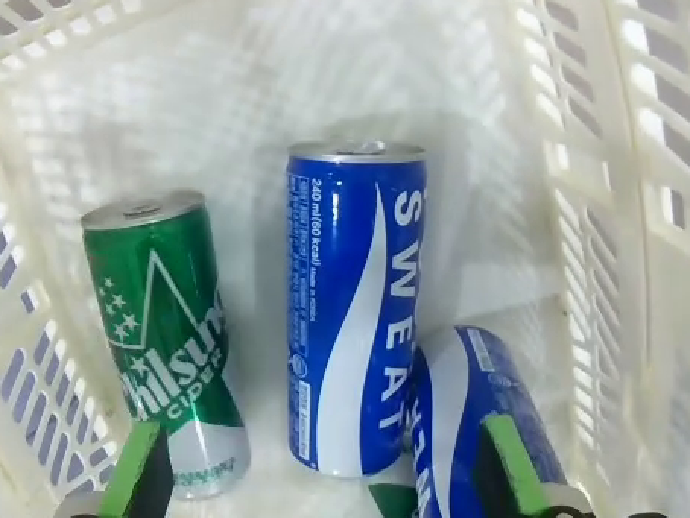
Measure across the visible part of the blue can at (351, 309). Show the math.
Real span ~ 4.7 cm
Edges: (287, 308), (415, 311)
Span in the image = sqrt((415 - 287)**2 + (311 - 308)**2) = 128 px
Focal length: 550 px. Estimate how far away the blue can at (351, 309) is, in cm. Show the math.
Distance = focal length * real span / span in the image = 550 * 4.7 / 128 = 20.2 cm
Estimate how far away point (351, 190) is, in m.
0.176
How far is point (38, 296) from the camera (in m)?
0.241
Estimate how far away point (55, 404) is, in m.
0.233
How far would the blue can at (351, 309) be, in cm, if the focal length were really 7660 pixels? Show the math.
Distance = focal length * real span / span in the image = 7660 * 4.7 / 128 = 281.3 cm
